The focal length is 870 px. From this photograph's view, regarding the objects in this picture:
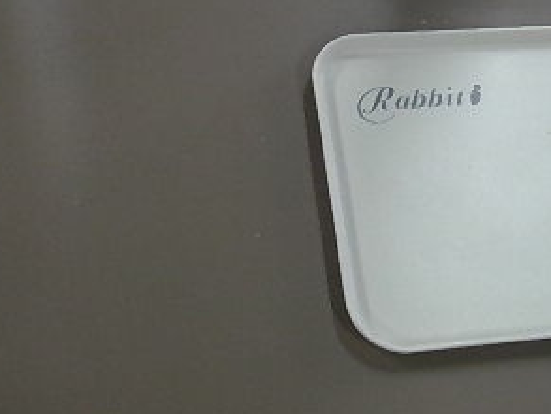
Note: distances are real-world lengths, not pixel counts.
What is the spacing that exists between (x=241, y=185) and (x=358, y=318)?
0.366 ft

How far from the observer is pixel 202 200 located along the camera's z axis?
53.9 centimetres

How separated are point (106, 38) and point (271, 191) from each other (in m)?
0.153

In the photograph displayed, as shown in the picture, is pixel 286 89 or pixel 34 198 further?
pixel 286 89

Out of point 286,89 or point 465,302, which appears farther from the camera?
point 286,89

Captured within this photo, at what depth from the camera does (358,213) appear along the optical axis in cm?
54.2

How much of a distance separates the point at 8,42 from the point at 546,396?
401 mm

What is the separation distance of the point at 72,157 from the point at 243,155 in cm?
10.4

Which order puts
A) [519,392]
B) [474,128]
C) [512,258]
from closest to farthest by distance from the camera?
[519,392], [512,258], [474,128]

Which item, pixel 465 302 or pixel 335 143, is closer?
pixel 465 302

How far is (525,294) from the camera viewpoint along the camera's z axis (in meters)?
0.526

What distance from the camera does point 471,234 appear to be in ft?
1.775

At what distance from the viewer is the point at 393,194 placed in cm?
54.9

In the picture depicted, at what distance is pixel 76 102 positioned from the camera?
56.2cm

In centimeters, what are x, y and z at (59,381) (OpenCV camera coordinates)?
(-11.8, 9.5, 48.6)

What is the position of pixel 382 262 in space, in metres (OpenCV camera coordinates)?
(0.065, 0.034, 0.528)

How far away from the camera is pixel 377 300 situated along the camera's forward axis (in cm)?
51.8

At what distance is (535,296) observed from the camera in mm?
526

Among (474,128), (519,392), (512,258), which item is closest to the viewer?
(519,392)

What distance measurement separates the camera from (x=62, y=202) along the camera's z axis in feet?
1.745

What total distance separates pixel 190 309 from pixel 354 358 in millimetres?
99

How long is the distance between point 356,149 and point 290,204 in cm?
5.8

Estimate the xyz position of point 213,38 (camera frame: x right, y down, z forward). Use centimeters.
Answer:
(-4.1, -11.2, 59.1)
